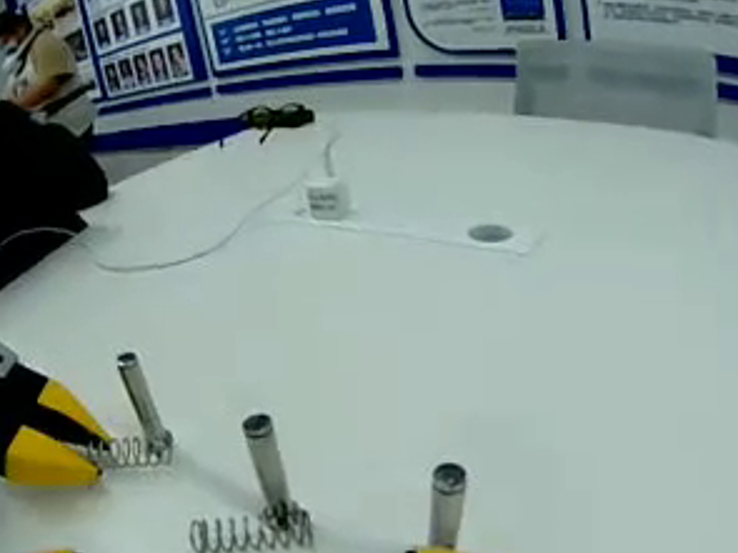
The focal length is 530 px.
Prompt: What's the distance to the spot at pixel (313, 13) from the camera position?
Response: 2.329 m

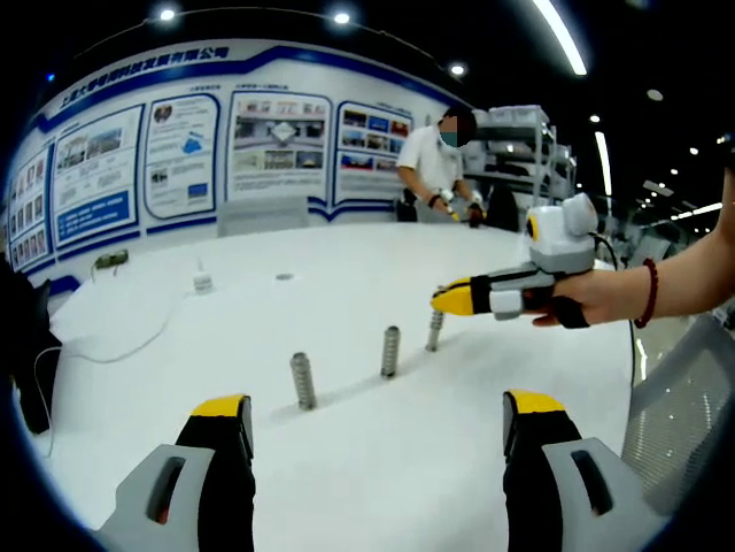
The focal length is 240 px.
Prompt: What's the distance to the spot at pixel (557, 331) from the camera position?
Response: 0.322 m

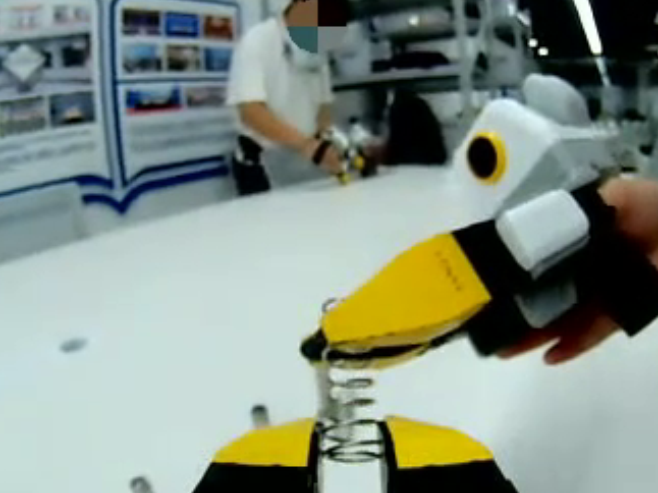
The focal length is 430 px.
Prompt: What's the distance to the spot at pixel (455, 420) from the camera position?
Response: 0.309 m

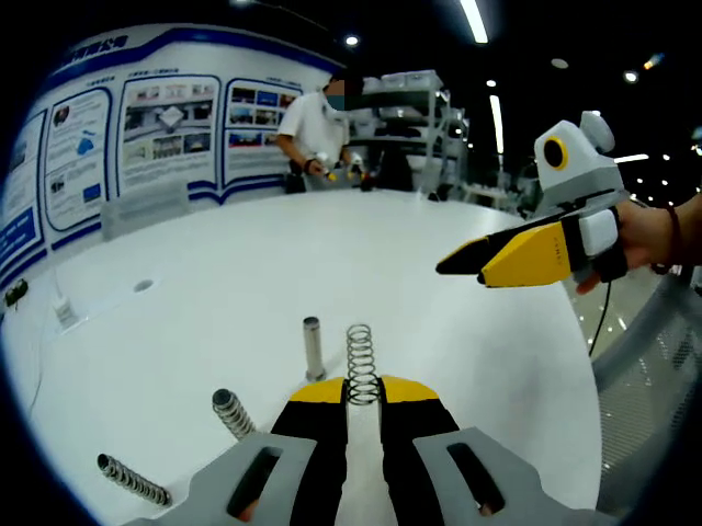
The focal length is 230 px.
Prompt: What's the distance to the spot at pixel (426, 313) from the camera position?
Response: 0.265 m

